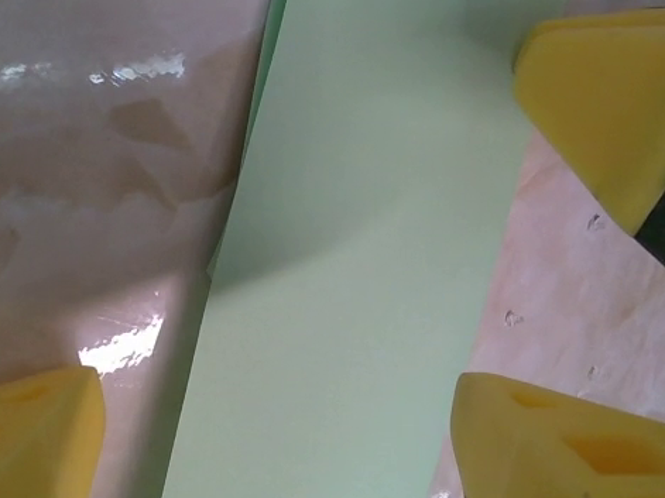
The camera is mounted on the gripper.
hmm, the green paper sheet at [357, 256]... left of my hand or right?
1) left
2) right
2) right
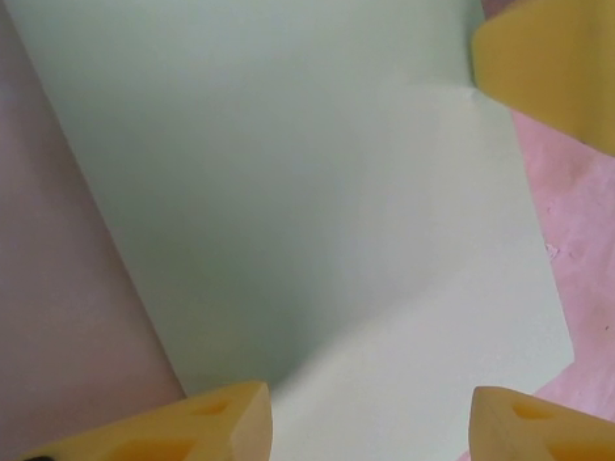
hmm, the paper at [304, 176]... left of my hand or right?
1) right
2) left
2) left
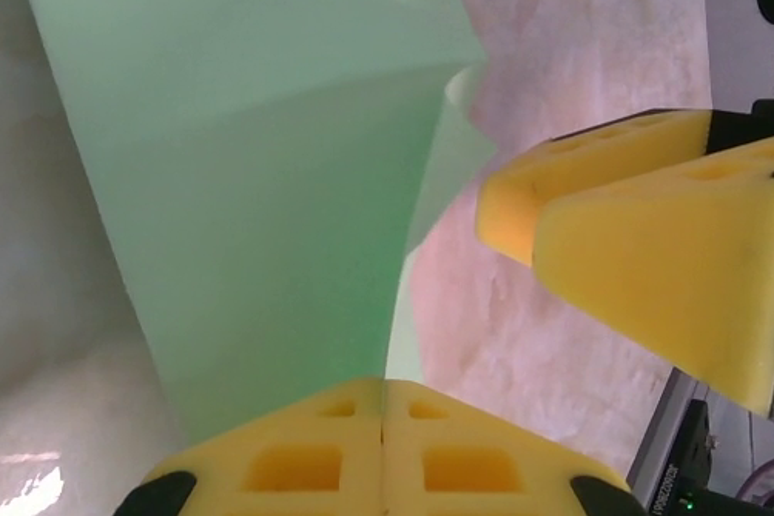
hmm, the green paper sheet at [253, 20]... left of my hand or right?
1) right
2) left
2) left
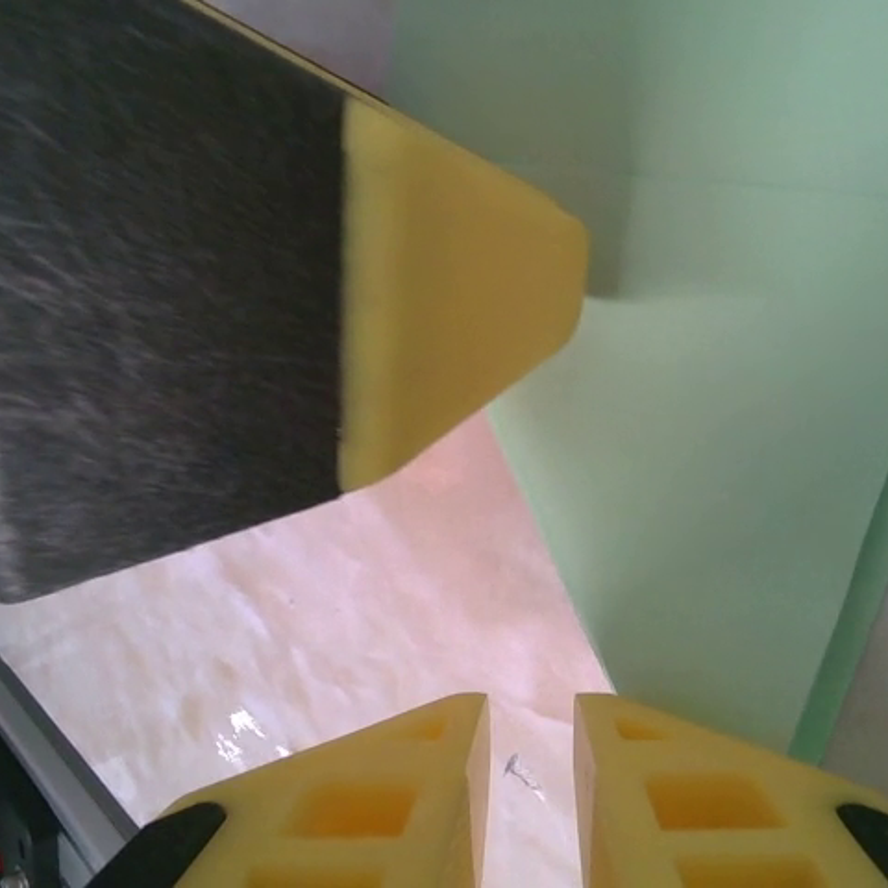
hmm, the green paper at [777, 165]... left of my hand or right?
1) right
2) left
1) right
